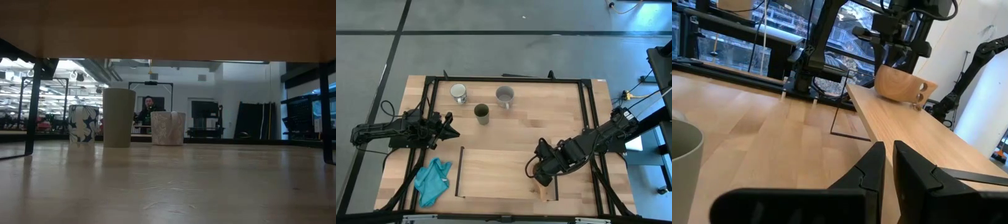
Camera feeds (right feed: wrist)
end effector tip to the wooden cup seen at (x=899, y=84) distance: 0.362 metres
